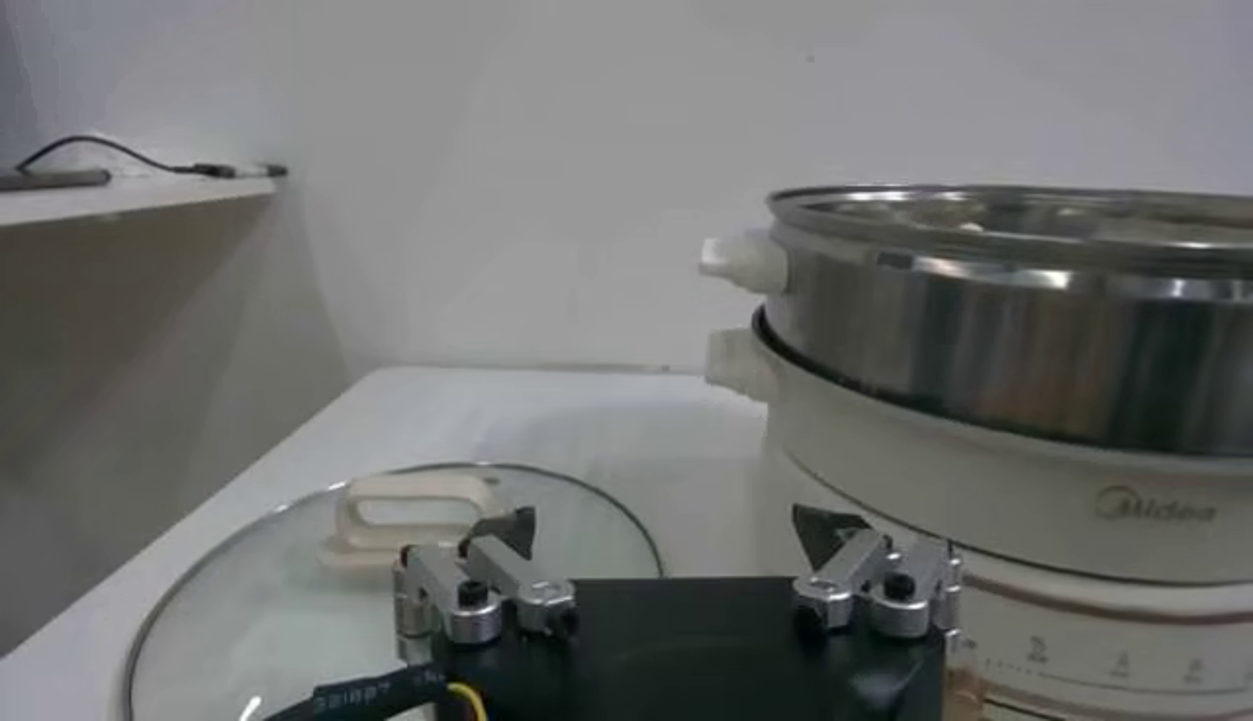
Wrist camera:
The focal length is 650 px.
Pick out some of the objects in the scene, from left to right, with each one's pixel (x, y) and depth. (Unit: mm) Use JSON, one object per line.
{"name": "glass pot lid", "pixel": [263, 620], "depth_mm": 352}
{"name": "white electric cooker", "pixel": [1048, 384], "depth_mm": 226}
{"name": "stainless steel steamer pot", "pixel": [1105, 318], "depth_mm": 213}

